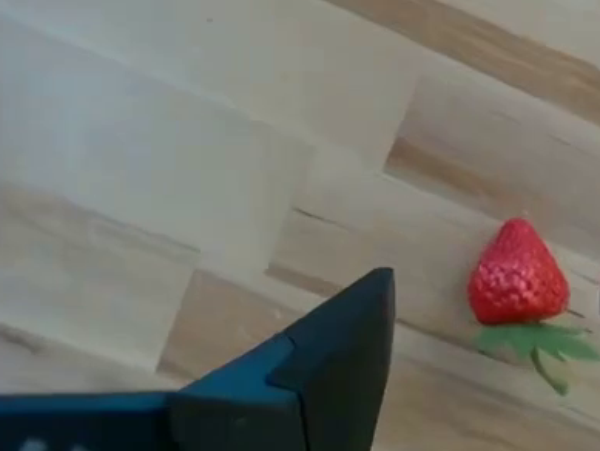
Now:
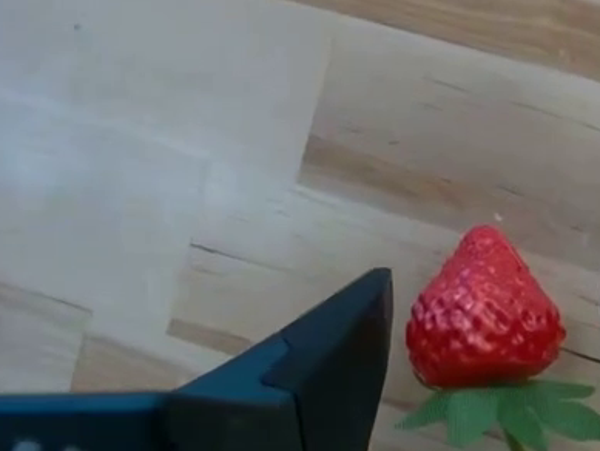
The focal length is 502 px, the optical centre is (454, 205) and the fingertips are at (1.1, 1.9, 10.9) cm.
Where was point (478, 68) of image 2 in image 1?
[523, 105]
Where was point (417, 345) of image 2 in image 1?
[482, 296]
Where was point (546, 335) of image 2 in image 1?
[563, 297]
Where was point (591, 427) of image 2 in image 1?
[585, 353]
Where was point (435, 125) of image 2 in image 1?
[488, 142]
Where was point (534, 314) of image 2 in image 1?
[557, 282]
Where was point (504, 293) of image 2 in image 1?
[542, 267]
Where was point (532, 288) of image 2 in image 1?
[553, 264]
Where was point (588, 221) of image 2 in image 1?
[586, 222]
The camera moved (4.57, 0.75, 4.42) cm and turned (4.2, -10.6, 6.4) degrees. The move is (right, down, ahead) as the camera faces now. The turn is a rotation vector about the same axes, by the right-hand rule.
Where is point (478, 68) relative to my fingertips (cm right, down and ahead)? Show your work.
Match in image 1: (523, 105)
Lens distortion: small
With the camera's turn undone = (523, 105) rotated by (-4.2, 10.6, -6.4) degrees = (609, 127)
Disparity in x = 609 - 478 = 131 px
Pixels from centre = 609 - 454 = 155 px
Depth = (focal length * move right - pixels from centre * move ahead) / disparity = (502 * 4.57 - 155 * 4.42) / 131 = (2294.14 - 685.1) / 131 = 1609.04 / 131 = 12.3 cm
Right of the camera = (x - centre x) * depth / focal length = (478 - 454) * 12.3 / 502 = 0.6 cm
Down from the camera = (y - centre y) * depth / focal length = (68 - 205) * 12.3 / 502 = -3.4 cm
From the fingertips = (right, down, depth) - fingertips = (0.6, -3.4, 12.3) - (1.1, 1.9, 10.9) = (-0.5, -5.3, 1.4) cm
Would the fingertips close on that exact spot? no
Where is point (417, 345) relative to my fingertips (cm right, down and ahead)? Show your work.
Match in image 1: (482, 296)
Lens distortion: small
With the camera's turn undone = (482, 296) rotated by (-4.2, 10.6, -6.4) degrees = (591, 329)
Disparity in x = 591 - 417 = 174 px
Pixels from centre = 591 - 454 = 137 px
Depth = (focal length * move right - pixels from centre * move ahead) / disparity = (502 * 4.57 - 137 * 4.42) / 174 = (2294.14 - 605.54) / 174 = 1688.6 / 174 = 9.7 cm
Right of the camera = (x - centre x) * depth / focal length = (417 - 454) * 9.7 / 502 = -0.7 cm
Down from the camera = (y - centre y) * depth / focal length = (345 - 205) * 9.7 / 502 = 2.7 cm
From the fingertips = (right, down, depth) - fingertips = (-0.7, 2.7, 9.7) - (1.1, 1.9, 10.9) = (-1.8, 0.8, -1.2) cm
Would the fingertips close on that exact spot? yes
